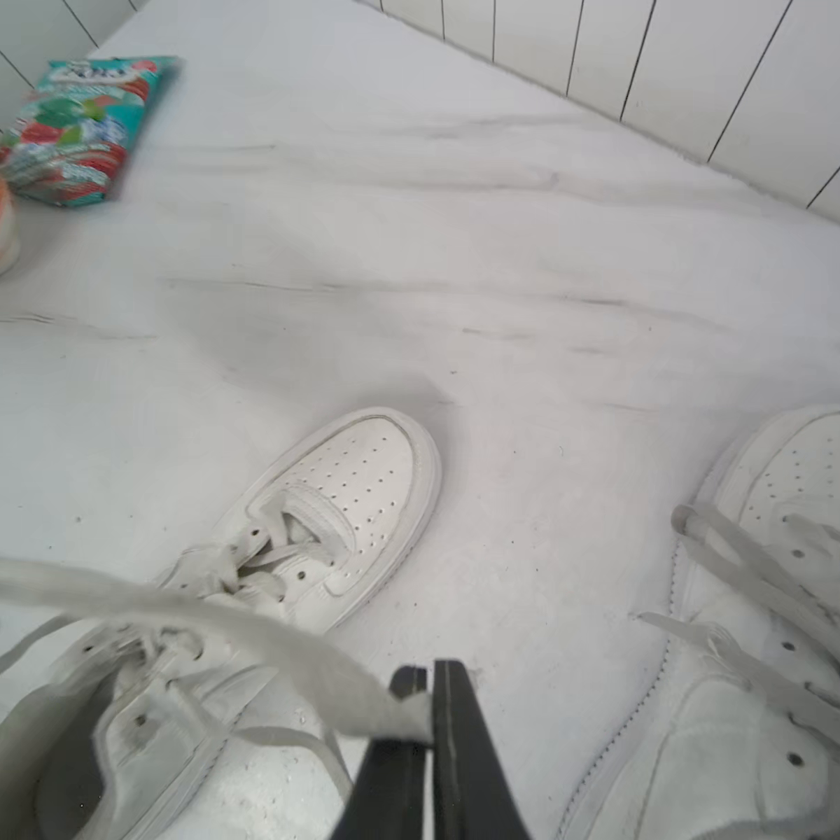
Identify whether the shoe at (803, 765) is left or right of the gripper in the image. right
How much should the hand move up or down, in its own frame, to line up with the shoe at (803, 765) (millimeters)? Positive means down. 87
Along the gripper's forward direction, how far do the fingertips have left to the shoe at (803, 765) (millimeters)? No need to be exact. 36
